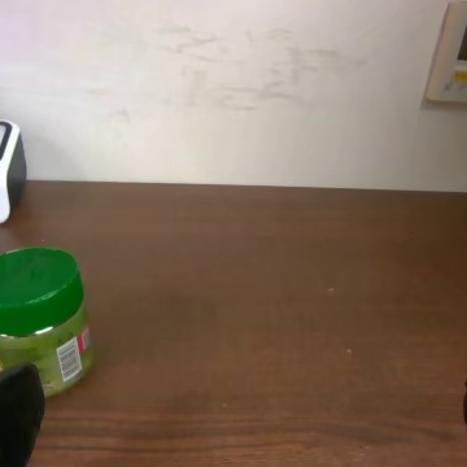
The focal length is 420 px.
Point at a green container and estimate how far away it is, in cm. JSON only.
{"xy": [26, 302], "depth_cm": 24.4}
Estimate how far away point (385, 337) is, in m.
0.365
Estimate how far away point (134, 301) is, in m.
0.382
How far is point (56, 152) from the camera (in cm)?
58.9
